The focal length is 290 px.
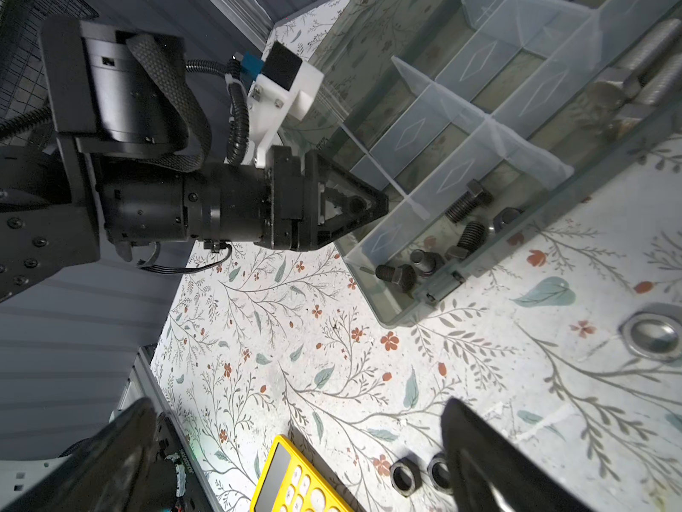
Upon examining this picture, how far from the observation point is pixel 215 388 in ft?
1.337

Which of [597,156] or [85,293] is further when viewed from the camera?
[85,293]

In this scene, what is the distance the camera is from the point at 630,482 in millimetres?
186

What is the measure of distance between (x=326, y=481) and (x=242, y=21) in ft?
2.558

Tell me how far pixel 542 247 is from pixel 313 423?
0.254 meters

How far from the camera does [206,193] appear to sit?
18.2 centimetres

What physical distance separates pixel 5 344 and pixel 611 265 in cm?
79.8

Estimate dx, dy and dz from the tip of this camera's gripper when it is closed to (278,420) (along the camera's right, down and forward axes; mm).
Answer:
(-59, 130, 234)

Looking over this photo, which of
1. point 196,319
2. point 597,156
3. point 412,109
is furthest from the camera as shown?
point 196,319

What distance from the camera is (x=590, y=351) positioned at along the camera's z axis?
207 millimetres

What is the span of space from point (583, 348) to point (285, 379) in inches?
10.51

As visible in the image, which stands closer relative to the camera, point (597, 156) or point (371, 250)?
point (597, 156)

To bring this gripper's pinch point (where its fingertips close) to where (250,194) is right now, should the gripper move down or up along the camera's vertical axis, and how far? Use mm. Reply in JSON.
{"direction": "up", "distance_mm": 89}

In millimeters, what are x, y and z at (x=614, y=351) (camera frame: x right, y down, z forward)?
(162, 54, 202)

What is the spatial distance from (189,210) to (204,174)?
0.086 feet

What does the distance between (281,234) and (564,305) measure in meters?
0.196

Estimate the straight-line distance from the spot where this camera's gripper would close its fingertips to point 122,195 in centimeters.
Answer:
16.0

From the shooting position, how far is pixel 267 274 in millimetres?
401

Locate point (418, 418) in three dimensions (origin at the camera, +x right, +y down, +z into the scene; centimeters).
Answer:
(6.1, 12.5, 25.0)

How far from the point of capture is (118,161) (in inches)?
6.21

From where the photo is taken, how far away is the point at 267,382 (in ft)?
1.160

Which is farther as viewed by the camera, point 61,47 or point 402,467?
point 402,467

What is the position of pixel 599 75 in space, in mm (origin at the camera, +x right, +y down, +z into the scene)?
(170, -113, 218)

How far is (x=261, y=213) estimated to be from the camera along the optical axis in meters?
0.200

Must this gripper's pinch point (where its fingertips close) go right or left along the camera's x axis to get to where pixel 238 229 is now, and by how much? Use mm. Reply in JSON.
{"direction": "left", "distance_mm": 59}

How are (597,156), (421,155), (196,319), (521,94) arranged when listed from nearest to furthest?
(597,156), (521,94), (421,155), (196,319)

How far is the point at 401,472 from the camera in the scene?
0.245m
